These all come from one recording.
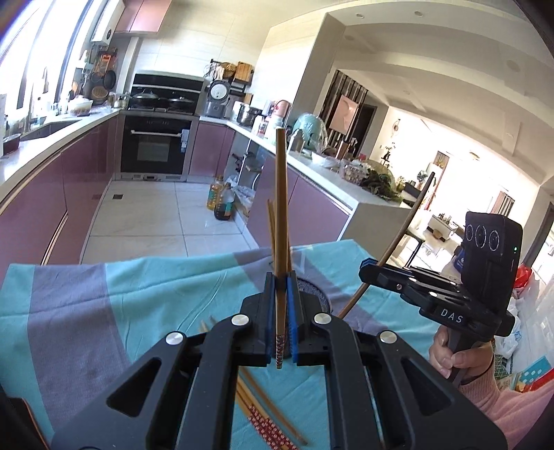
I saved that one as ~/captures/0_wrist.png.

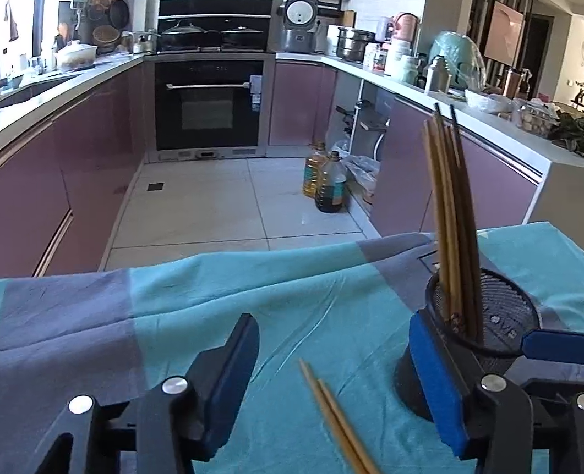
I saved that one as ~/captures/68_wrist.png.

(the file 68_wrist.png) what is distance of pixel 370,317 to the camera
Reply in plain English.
From where the picture was taken, pixel 370,317 is about 0.31 m away.
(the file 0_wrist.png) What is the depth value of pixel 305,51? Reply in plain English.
Seen from the camera, pixel 305,51 lies at a depth of 1.48 m.
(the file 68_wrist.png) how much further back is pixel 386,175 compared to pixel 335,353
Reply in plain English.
Relative to pixel 335,353, pixel 386,175 is further back by 1.19 m.
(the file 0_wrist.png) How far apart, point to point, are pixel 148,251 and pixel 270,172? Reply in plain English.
Straight-line distance, pixel 148,251 to pixel 270,172: 1.01 m.
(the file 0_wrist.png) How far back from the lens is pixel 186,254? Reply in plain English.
The distance from the camera to pixel 186,254 comes out to 1.39 m.
